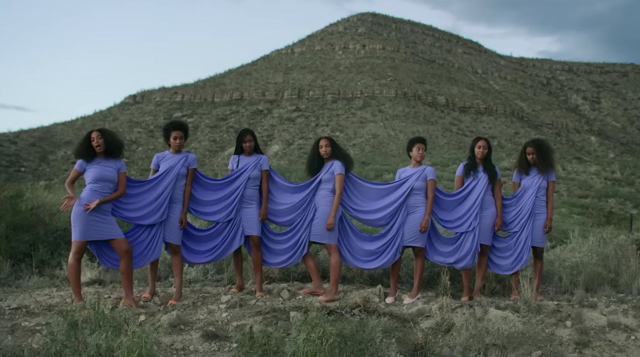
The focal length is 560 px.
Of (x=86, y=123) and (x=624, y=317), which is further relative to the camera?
(x=86, y=123)

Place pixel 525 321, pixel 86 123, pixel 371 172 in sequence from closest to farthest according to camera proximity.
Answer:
pixel 525 321 → pixel 371 172 → pixel 86 123

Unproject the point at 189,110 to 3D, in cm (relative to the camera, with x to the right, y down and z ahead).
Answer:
(-830, -433, 3568)

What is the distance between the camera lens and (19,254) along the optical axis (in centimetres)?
924

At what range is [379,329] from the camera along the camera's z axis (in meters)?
4.76

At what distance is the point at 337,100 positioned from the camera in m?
34.8

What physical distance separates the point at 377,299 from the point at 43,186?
14.8 meters

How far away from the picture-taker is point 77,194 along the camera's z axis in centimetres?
2003

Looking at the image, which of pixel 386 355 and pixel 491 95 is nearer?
pixel 386 355

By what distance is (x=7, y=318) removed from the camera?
5898 millimetres

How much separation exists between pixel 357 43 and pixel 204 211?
4025 centimetres

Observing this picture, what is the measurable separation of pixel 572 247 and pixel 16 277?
28.7 ft

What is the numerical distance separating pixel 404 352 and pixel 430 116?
28.8 meters

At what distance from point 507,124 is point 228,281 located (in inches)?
1188

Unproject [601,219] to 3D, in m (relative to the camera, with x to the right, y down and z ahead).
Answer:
(7.90, 1.14, 15.74)

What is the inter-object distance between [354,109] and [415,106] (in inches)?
154

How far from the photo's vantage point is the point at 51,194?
13053 millimetres

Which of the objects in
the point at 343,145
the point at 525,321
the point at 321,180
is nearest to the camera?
the point at 525,321

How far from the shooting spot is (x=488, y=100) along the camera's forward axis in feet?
125

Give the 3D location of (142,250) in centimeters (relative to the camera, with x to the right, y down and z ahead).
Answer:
(-207, 84, 654)

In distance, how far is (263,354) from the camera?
177 inches

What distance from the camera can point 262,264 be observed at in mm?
6892

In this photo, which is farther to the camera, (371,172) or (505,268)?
(371,172)
